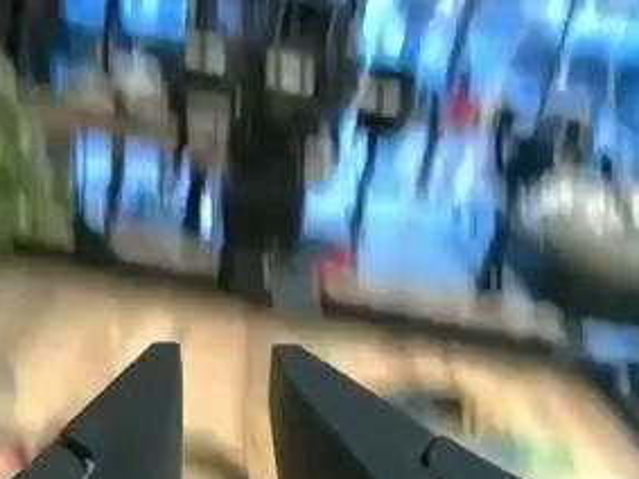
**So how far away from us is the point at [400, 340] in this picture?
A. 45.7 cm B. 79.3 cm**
B. 79.3 cm

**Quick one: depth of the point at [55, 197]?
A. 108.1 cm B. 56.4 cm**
B. 56.4 cm

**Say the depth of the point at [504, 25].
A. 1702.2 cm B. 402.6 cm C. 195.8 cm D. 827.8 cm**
B. 402.6 cm

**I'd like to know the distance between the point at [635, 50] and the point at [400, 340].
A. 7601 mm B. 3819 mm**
B. 3819 mm

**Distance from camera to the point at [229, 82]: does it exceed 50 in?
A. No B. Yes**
A. No

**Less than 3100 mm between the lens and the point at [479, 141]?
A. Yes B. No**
B. No

